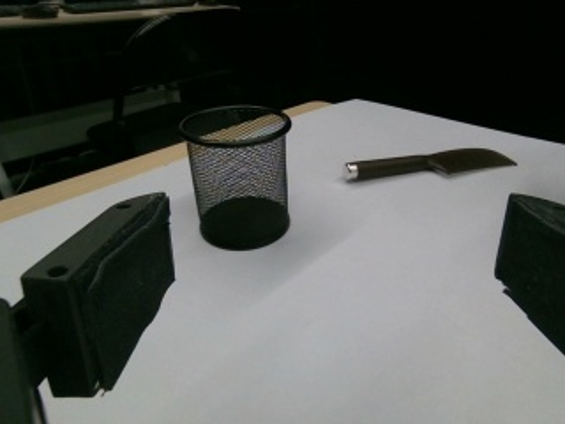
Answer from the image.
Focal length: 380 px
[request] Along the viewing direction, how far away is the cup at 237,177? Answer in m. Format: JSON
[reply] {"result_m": 0.295}
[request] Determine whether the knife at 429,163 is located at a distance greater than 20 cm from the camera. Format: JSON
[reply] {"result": true}
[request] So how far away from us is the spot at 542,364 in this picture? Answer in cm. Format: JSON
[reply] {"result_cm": 22.0}
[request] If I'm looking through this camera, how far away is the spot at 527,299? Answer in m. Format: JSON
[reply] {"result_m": 0.085}
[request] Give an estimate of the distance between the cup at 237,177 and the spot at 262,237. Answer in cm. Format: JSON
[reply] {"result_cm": 6.2}
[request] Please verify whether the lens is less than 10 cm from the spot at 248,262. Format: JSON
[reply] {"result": false}
